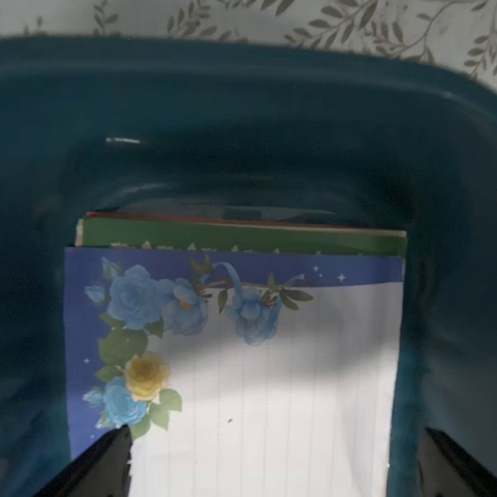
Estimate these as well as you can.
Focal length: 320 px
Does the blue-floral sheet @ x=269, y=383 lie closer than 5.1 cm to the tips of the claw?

Yes

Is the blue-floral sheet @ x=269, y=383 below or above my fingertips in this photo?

Above

